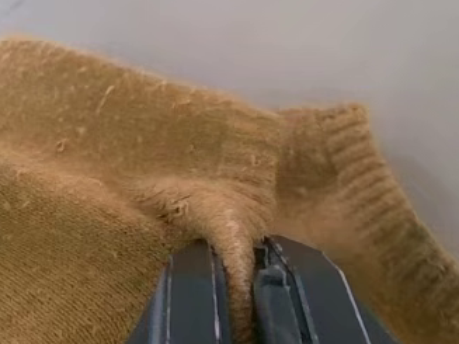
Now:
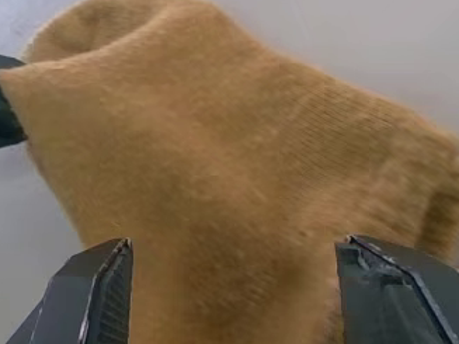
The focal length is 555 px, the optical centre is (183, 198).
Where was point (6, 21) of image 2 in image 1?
out of view
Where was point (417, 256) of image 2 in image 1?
on the gripper
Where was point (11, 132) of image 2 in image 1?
moved
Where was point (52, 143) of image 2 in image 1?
moved
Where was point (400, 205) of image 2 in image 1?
moved
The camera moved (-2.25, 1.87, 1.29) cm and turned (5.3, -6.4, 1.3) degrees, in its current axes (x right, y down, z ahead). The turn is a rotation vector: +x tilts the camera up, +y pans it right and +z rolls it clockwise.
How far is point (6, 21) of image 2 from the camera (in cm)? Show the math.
In image 1: out of view, so can't triangulate
Estimated depth ≈ 24.5 cm
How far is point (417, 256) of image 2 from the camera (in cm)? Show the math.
In image 1: it moves with the camera, so can't triangulate
Estimated depth ≈ 8.0 cm
